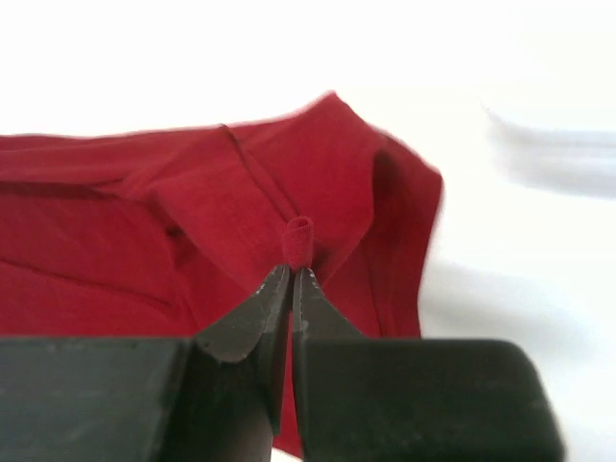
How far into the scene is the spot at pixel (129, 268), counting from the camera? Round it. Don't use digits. Fourteen inches.
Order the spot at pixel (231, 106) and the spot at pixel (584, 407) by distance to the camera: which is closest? The spot at pixel (584, 407).
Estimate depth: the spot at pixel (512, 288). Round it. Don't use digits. Ten inches.
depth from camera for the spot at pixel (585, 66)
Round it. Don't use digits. Nine inches.
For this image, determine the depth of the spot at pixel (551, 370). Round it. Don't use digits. Ten inches.
